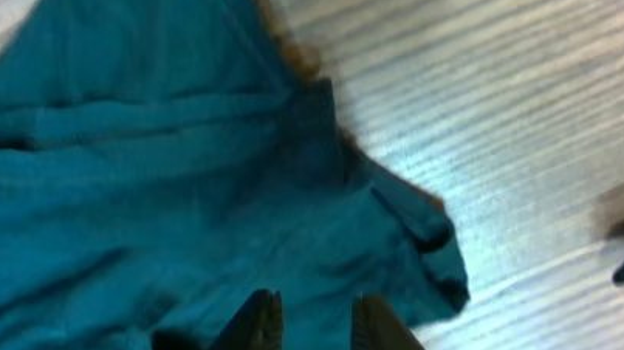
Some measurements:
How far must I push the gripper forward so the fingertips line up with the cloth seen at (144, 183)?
about 4.3 in
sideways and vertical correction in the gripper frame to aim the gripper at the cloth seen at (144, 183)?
2.8 in to the left, 1.4 in down
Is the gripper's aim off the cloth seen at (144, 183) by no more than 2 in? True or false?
false
